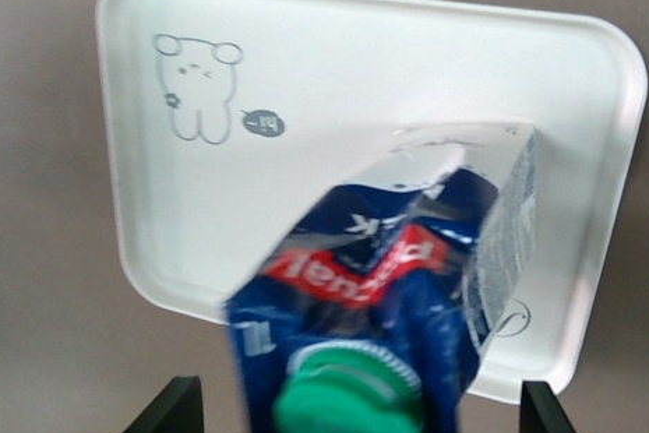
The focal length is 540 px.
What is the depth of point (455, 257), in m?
0.130
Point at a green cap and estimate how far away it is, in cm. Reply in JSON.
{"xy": [348, 411], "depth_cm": 11.2}
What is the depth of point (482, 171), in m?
0.187
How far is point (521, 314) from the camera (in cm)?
31.7
